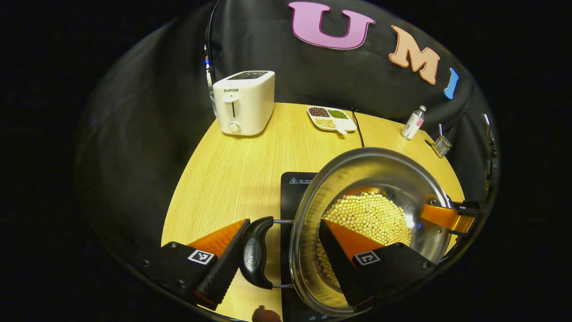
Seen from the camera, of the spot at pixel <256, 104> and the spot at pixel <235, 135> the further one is the spot at pixel <235, 135>.
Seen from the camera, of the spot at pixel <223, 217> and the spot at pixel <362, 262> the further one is the spot at pixel <223, 217>.
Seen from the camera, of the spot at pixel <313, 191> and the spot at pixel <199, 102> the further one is the spot at pixel <199, 102>.
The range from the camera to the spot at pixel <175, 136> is 32.4 cm.
